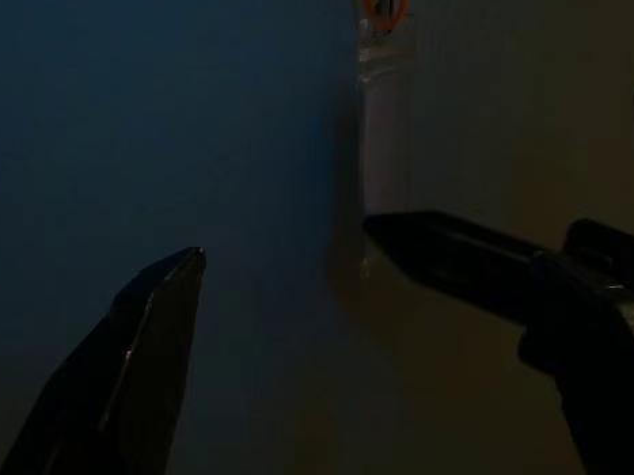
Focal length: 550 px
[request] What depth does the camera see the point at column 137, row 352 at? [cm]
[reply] 7.7
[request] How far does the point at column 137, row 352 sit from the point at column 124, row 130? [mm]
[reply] 172
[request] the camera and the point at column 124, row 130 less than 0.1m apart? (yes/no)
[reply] No
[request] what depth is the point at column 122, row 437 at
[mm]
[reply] 71
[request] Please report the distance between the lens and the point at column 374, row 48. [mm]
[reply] 261
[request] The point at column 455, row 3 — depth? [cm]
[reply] 27.4
